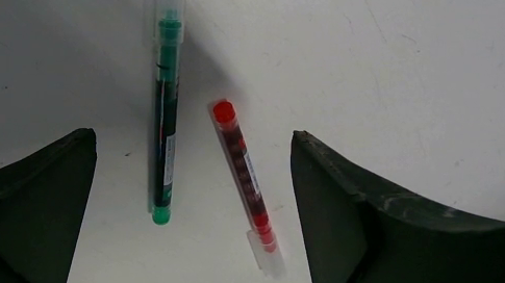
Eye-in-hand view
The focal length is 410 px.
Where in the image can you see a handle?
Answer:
I can't answer that: there isn't a handle in the photo.
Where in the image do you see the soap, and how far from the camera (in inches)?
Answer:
I can't spot any soap.
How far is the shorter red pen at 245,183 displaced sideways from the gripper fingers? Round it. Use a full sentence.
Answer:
The lateral shift required before the jaws line up with the shorter red pen at 245,183 is 1 inch to the right.
